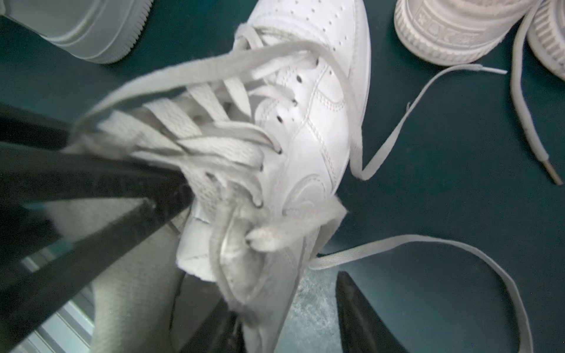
In its own camera frame, must the tool tip rise or drop to point straight at the white shoe at 97,30?
Options: up | down
=> up
What distance is the white shoe at 97,30 from the camera at?
Options: 7 inches | 3 inches
=> 7 inches
Could you tell me how far to the left or right the white shoe at 97,30 is from the fingers?
Options: right: 7 inches | left: 7 inches
=> left: 7 inches
